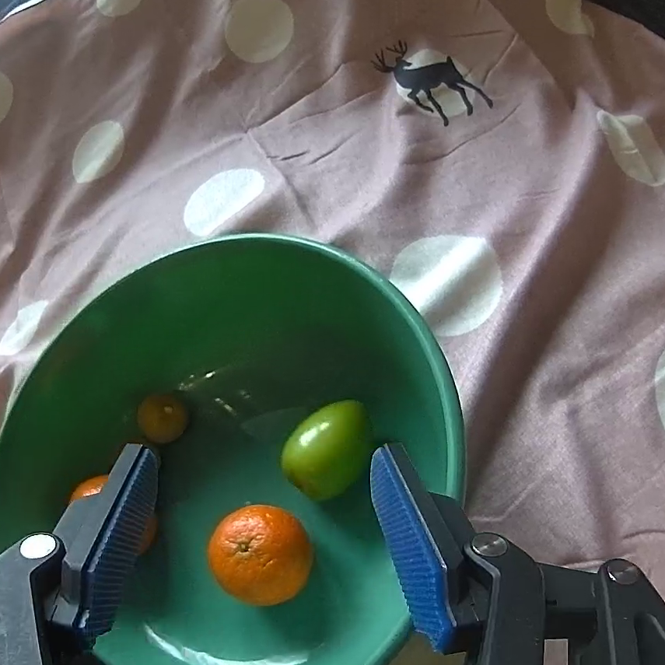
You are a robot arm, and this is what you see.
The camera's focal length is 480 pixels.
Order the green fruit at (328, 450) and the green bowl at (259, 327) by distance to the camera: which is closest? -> Of the green fruit at (328, 450) and the green bowl at (259, 327), the lower depth value goes to the green fruit.
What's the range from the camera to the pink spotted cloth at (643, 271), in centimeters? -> Measured from the camera, the pink spotted cloth at (643, 271) is 20.9 centimeters away.
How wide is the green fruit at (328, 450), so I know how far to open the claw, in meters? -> The green fruit at (328, 450) is approximately 0.042 meters in width.
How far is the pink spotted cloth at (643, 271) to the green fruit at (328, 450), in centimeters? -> Measured point to point, the pink spotted cloth at (643, 271) and the green fruit at (328, 450) are 20.5 centimeters apart.
